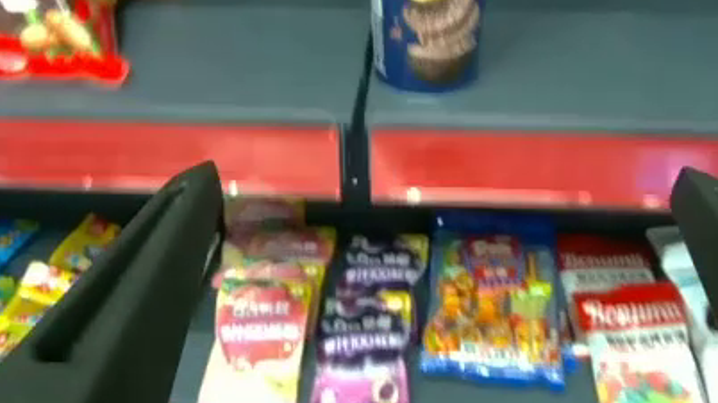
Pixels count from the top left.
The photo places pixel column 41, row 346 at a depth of 0.08 m.
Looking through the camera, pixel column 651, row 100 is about 0.33 m away.
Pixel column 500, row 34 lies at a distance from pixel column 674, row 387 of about 0.45 m.
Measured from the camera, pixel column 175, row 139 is 0.35 m away.
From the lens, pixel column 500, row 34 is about 0.40 m away.
